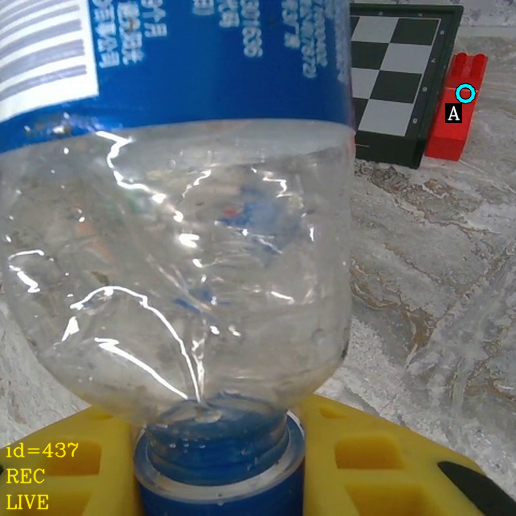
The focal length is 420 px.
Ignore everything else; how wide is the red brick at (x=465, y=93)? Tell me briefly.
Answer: I'd put it at 0.030 metres.
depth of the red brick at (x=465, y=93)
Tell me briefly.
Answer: It's about 0.388 metres away.
